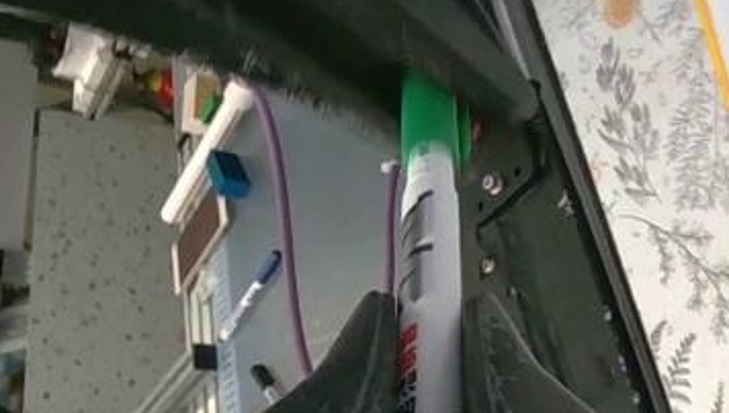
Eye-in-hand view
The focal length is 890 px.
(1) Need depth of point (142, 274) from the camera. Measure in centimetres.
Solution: 256.3 cm
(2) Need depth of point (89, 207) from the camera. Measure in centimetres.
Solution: 263.8 cm
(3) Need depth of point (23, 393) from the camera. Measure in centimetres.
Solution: 225.3 cm
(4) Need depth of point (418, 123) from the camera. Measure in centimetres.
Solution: 16.9 cm
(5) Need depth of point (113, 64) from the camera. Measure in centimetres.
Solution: 149.8 cm
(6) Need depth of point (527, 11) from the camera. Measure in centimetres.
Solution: 61.1 cm
